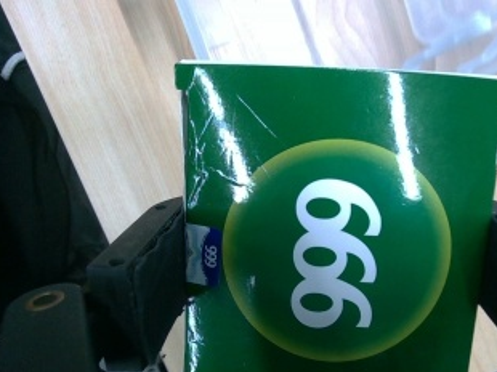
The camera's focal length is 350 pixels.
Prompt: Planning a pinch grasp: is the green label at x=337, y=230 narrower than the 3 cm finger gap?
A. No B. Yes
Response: A

